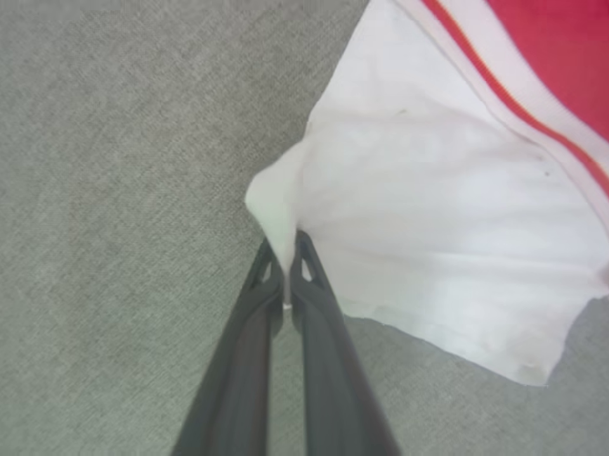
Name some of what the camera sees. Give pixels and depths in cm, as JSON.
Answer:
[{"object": "white cloth", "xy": [436, 221], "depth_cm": 11.5}]

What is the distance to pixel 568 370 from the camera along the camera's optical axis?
0.417 feet

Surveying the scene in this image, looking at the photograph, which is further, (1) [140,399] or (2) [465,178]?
(1) [140,399]

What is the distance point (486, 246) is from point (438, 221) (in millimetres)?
20

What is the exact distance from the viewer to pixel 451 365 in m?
0.126

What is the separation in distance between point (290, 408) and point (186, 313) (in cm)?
5.8

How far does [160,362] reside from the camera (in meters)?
0.129

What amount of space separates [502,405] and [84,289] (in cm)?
18.2

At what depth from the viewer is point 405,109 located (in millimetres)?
115

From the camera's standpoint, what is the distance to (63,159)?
0.124 m

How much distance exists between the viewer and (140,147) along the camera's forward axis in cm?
12.0

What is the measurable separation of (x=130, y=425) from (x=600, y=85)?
0.235 metres

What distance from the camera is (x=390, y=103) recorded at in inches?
4.52

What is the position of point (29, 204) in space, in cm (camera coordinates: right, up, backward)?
(-11.8, 1.0, -12.7)

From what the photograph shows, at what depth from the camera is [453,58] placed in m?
0.111

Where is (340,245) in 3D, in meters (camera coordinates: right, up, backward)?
(0.014, -0.007, -0.121)
